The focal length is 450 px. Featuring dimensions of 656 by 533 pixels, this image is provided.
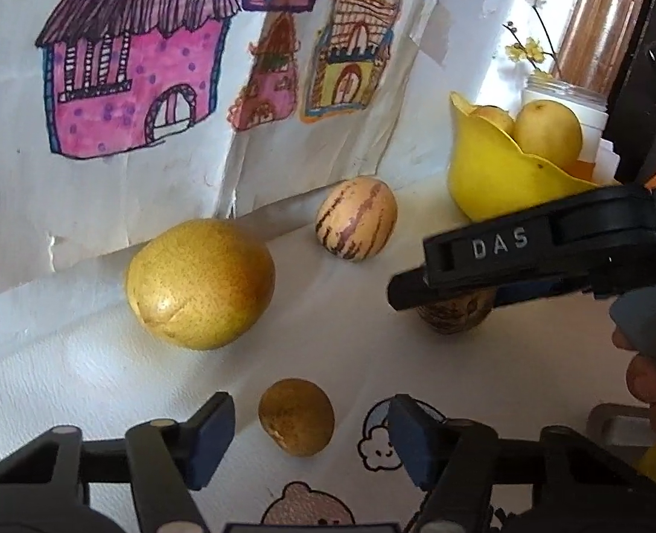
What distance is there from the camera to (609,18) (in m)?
0.367

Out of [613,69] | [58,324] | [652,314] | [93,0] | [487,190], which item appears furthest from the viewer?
[613,69]

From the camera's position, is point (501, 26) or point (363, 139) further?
point (501, 26)

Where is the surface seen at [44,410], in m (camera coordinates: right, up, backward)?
(-0.102, -0.051, -0.132)

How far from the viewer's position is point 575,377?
25.5 centimetres

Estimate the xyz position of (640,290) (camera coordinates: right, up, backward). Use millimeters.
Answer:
(121, -7, -143)

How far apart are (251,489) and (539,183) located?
0.293m

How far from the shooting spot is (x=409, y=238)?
33.6 centimetres

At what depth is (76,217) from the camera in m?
0.141

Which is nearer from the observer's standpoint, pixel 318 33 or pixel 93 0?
pixel 93 0

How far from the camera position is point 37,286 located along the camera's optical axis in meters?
0.145

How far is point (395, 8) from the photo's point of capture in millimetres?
245

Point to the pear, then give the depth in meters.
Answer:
(200, 284), 0.159 meters

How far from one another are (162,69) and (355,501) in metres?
0.173

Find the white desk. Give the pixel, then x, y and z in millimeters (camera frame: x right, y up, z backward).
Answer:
[6, 407], at (-117, -50, -126)

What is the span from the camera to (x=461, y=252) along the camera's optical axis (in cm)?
15.7

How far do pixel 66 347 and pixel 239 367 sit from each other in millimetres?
75

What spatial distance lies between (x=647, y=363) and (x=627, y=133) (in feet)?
2.096

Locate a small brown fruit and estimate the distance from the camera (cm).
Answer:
(297, 416), 14.8 cm

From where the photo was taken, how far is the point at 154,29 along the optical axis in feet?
0.437
